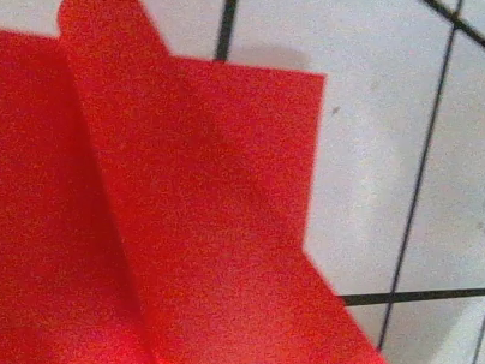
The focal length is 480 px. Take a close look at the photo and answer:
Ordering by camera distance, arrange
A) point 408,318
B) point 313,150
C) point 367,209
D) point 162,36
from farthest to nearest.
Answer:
point 408,318 → point 367,209 → point 313,150 → point 162,36

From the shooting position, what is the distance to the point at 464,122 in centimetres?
19.5

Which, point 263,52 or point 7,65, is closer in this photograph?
point 7,65

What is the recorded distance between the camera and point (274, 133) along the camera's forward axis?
123mm

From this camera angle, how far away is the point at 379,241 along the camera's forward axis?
0.167m

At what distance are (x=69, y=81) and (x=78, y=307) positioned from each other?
44 millimetres

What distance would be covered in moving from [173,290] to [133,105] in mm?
37

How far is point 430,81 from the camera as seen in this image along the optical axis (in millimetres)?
172

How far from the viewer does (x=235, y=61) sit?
4.39 inches

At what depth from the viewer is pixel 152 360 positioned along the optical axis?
106mm

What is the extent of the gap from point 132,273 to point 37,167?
0.095 feet

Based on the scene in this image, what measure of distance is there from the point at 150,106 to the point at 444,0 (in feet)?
0.417

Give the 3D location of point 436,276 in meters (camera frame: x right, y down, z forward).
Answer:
(0.080, 0.039, 0.201)

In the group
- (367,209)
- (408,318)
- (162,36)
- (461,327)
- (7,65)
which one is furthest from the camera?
(461,327)

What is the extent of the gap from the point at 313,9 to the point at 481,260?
162mm

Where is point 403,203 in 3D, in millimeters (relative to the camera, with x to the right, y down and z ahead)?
(56, 8, 173)

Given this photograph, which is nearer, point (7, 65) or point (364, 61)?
point (7, 65)

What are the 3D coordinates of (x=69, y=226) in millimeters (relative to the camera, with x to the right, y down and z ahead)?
(-33, 8, 88)

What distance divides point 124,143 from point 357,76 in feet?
0.270

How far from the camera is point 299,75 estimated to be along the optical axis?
126mm

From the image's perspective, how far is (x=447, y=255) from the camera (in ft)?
0.670

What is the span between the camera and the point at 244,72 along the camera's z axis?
113mm

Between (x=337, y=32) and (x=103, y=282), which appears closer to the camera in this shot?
(x=103, y=282)
